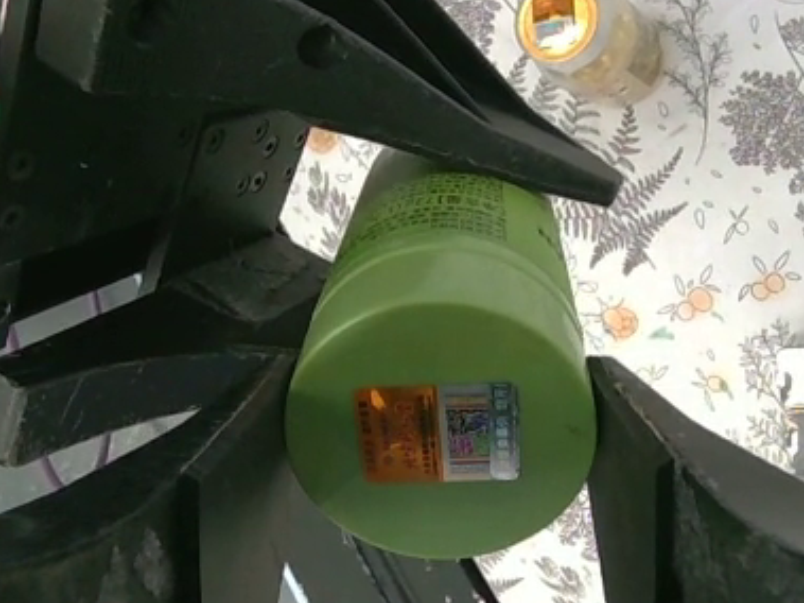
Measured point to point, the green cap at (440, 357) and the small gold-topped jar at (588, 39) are 10.2 inches apart.
